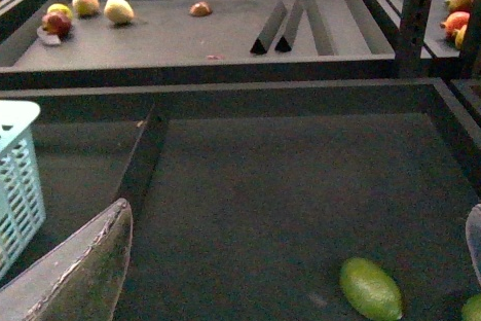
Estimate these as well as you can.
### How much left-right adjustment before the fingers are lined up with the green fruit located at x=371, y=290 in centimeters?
right 11.5 cm

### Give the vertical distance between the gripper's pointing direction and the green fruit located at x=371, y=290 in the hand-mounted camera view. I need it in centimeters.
down 33.6 cm

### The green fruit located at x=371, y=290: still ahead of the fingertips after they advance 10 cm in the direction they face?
yep

